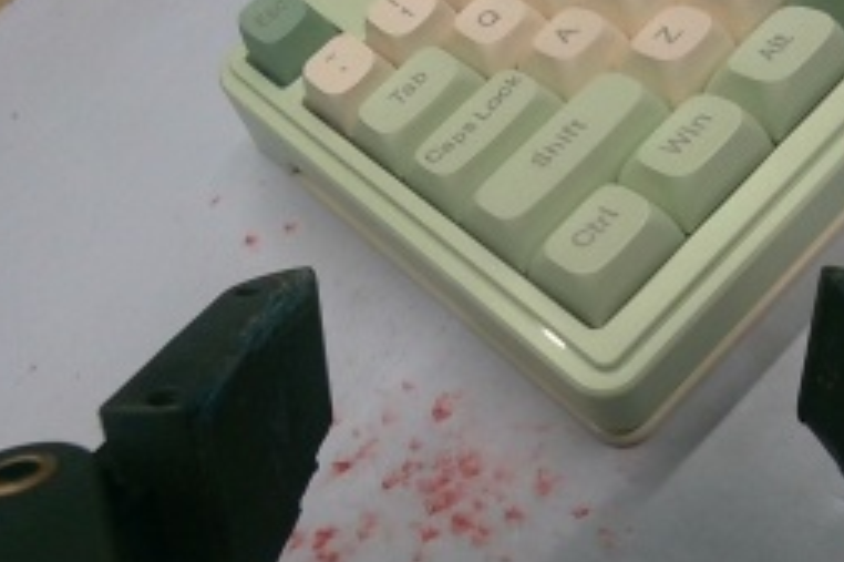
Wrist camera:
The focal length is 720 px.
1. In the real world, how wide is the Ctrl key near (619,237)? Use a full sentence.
The span of the Ctrl key near (619,237) from edge to edge is 0.022 meters.
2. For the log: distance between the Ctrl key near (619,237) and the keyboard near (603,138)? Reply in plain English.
Straight-line distance, the Ctrl key near (619,237) to the keyboard near (603,138): 0.022 meters.
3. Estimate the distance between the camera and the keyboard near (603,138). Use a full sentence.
From the lens, the keyboard near (603,138) is about 0.128 meters away.
